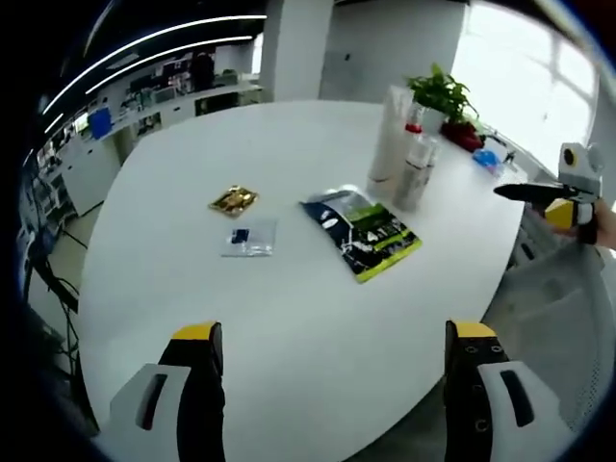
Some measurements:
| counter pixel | x=173, y=192 |
